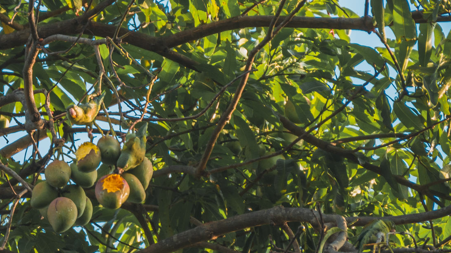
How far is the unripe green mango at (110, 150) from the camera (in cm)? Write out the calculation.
Endpoints: (108, 135), (108, 164)
Real size ~ 8.2 cm
Size in the image = 164 - 135 = 29 px
Focal length ~ 4240 px
Distance from the camera = focal length * real size / size in the image = 4240 * 8.2 / 29 = 1198.9 cm
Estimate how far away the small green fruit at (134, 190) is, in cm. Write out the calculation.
Endpoints: (130, 173), (138, 203)
Real size ~ 8.8 cm
Size in the image = sqrt((138 - 130)**2 + (203 - 173)**2) = 31 px
Distance from the camera = focal length * real size / size in the image = 4240 * 8.8 / 31 = 1203.6 cm
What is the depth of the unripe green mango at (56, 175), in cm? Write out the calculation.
Endpoints: (57, 159), (57, 188)
Real size ~ 8.1 cm
Size in the image = 188 - 159 = 29 px
Distance from the camera = focal length * real size / size in the image = 4240 * 8.1 / 29 = 1184.3 cm
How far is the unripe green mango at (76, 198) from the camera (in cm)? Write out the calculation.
Endpoints: (64, 187), (82, 213)
Real size ~ 9.2 cm
Size in the image = sqrt((82 - 64)**2 + (213 - 187)**2) = 32 px
Distance from the camera = focal length * real size / size in the image = 4240 * 9.2 / 32 = 1219.0 cm
